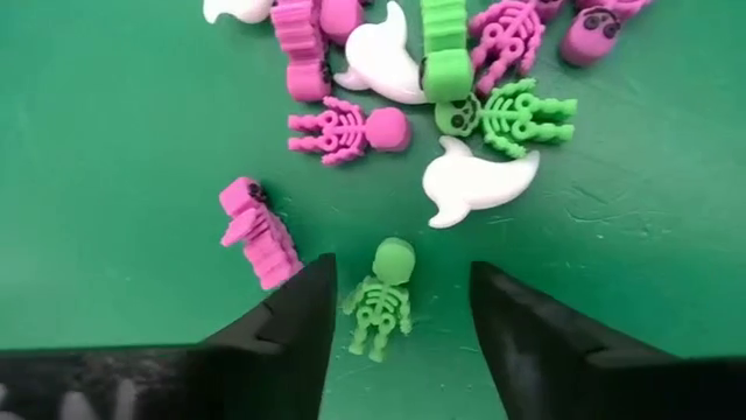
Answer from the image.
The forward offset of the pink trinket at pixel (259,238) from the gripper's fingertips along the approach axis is 0.9 centimeters.
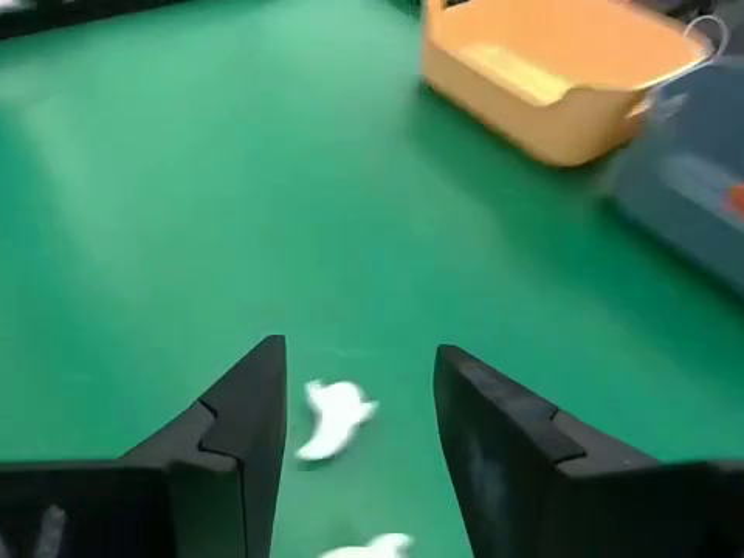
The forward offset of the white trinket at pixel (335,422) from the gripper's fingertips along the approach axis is 6.1 centimeters.
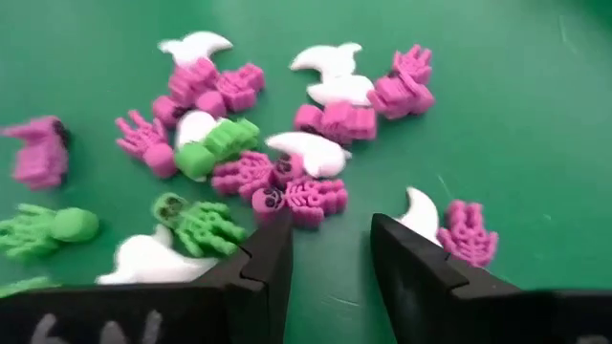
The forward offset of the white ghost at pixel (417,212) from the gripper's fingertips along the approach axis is 0.8 centimeters.
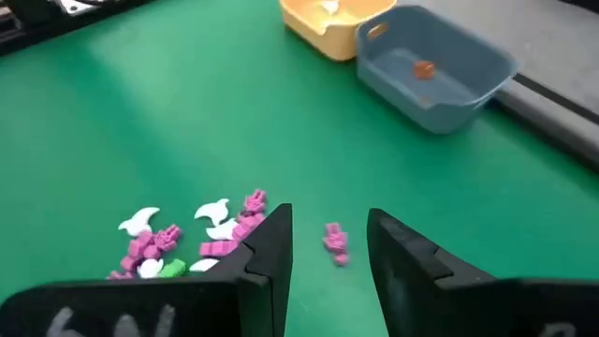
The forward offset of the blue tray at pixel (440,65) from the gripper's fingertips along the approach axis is 27.2 centimeters.
